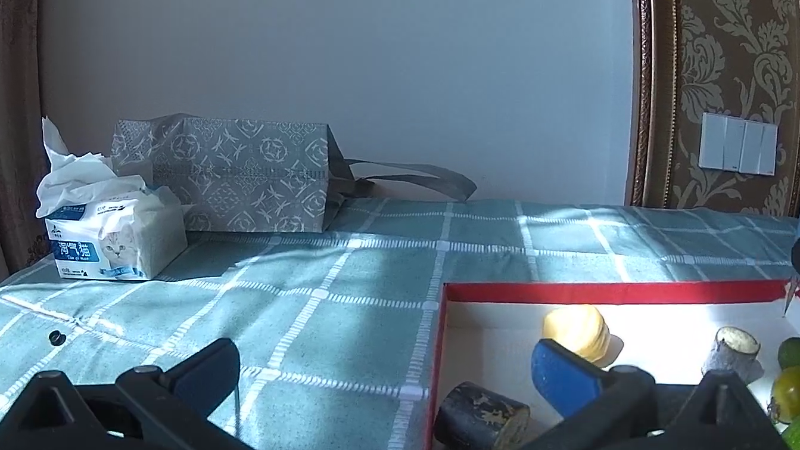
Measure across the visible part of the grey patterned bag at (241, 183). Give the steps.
True span ~ 12.3 cm
Opposite edges: (240, 231), (243, 119)
Apparent span = sqrt((243 - 240)**2 + (231 - 119)**2) = 112 px
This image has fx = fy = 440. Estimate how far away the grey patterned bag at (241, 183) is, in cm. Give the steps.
Depth = focal length * true span / apparent span = 440 * 12.3 / 112 = 48.3 cm
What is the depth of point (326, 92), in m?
0.724
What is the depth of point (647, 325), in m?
0.276
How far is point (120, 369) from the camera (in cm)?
25.8
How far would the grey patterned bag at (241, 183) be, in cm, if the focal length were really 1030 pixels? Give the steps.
Depth = focal length * true span / apparent span = 1030 * 12.3 / 112 = 113.1 cm
